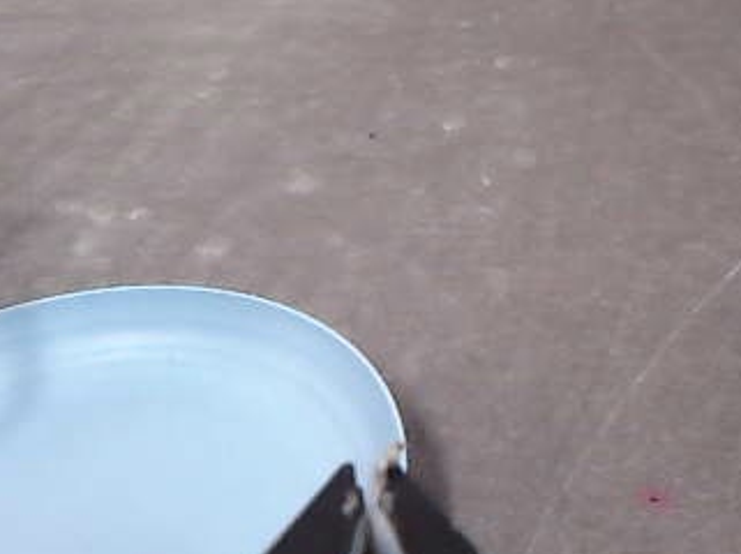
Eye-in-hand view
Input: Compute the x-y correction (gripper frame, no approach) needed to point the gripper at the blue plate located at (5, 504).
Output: Left 10.9cm / down 10.1cm.
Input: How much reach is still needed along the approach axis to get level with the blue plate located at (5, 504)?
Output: 15.4cm.
